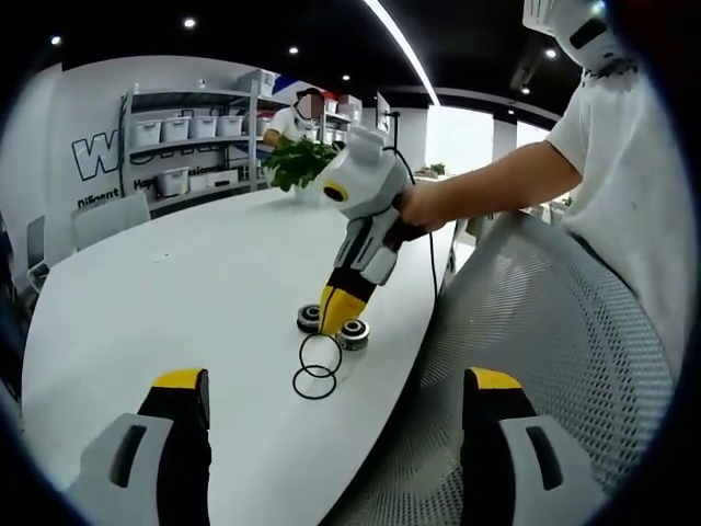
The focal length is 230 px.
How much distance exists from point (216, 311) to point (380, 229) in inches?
10.36

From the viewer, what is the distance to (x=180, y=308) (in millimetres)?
296

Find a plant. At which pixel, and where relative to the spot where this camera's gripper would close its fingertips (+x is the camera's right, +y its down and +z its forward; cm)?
(297, 163), offset (-19.7, -47.1, 73.5)

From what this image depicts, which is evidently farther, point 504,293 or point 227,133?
point 227,133

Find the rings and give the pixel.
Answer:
(315, 367)

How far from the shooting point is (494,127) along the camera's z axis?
12.605 ft

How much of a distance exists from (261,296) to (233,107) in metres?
3.106

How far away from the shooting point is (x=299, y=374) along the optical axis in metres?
0.224

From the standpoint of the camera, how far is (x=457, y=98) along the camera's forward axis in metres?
3.919

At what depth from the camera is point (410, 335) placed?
0.284 metres

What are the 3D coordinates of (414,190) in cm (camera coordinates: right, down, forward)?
(7.3, -8.2, 23.1)

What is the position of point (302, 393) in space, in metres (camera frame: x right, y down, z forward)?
(-0.042, 0.125, 0.202)

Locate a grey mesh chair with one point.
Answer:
(526,330)

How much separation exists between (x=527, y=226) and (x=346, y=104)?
4.568 meters

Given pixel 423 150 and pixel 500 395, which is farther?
pixel 423 150

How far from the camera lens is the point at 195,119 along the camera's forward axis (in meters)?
1.537

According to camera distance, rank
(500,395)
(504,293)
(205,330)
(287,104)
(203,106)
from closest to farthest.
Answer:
(500,395) < (504,293) < (205,330) < (203,106) < (287,104)

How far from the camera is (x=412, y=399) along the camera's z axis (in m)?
0.209

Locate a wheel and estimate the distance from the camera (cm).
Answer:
(353, 334), 25.7 cm

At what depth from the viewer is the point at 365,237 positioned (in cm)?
24.3

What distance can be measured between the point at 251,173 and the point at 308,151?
192.9 centimetres
